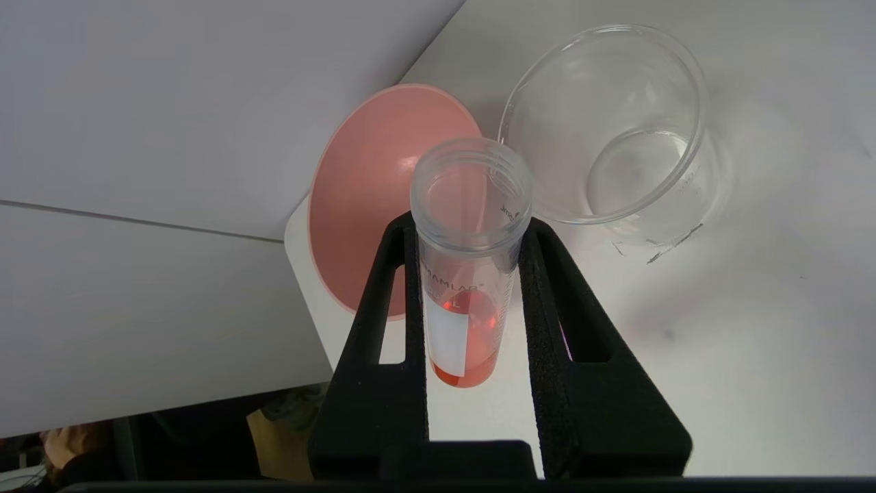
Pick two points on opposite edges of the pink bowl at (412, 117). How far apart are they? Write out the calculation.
True size ≈ 14.4 cm
Opposite edges: (315, 263), (439, 89)
Size in the image = √((439 − 315)² + (263 − 89)²) = 214 px
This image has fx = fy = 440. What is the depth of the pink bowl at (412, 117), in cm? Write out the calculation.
Distance from the camera = focal length × true size ÷ size in the image = 440 × 14.4 ÷ 214 = 29.6 cm
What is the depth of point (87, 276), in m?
0.38
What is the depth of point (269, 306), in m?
0.58
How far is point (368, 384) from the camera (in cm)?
7.6
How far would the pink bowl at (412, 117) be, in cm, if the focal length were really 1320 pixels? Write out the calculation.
Distance from the camera = focal length × true size ÷ size in the image = 1320 × 14.4 ÷ 214 = 88.8 cm
